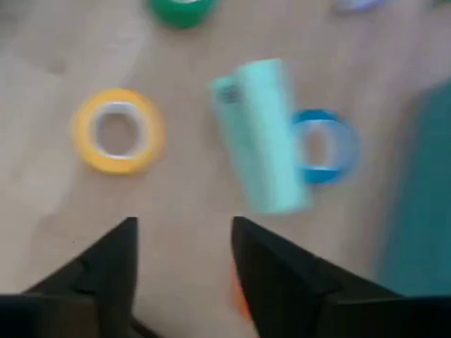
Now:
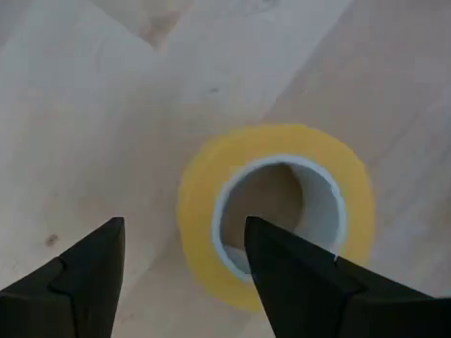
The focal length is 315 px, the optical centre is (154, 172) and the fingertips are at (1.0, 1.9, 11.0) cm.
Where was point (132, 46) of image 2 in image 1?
[49, 80]
